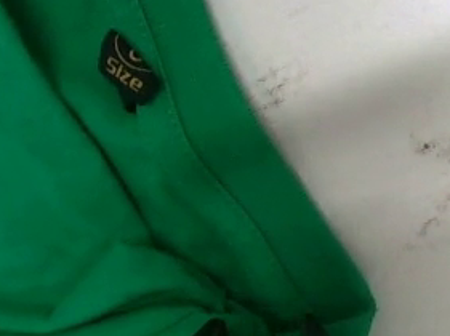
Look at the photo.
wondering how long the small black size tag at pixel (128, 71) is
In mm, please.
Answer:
About 18 millimeters, I think.
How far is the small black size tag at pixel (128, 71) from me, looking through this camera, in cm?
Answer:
That's 14.6 centimeters.
